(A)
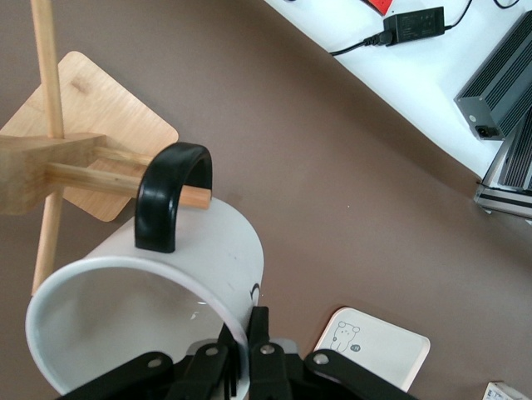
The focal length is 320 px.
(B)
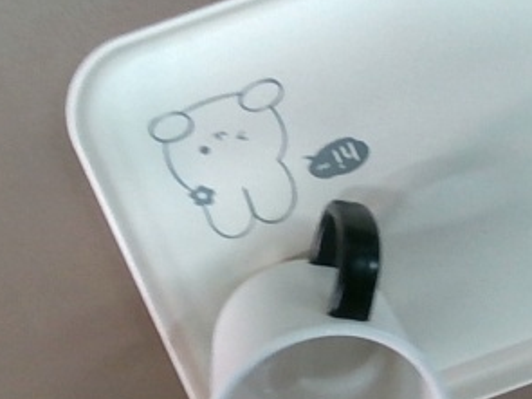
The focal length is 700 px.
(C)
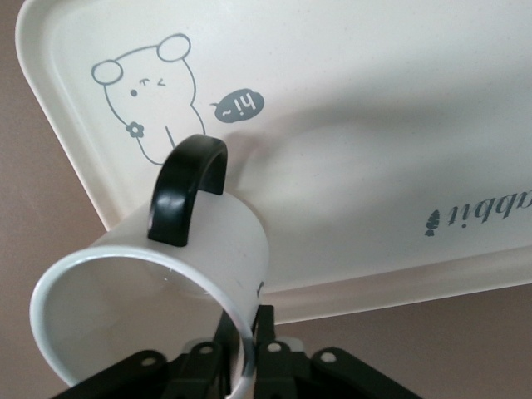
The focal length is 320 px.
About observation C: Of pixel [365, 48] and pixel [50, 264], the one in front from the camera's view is pixel [365, 48].
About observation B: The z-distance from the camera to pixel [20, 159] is 30.5 cm.
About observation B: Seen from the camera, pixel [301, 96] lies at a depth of 30.5 cm.
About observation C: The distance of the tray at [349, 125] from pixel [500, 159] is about 8.2 cm.
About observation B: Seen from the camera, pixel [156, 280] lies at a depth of 32.1 cm.
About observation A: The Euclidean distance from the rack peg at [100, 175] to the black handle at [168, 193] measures 8.1 cm.
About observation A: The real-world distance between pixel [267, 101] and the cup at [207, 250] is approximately 40.0 cm.
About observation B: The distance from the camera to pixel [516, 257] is 33.3 cm.
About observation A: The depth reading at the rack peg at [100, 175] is 17.1 cm.
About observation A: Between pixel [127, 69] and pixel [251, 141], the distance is 19.3 cm.
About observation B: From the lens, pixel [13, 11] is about 29.0 cm away.
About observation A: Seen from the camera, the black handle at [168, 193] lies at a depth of 11.3 cm.
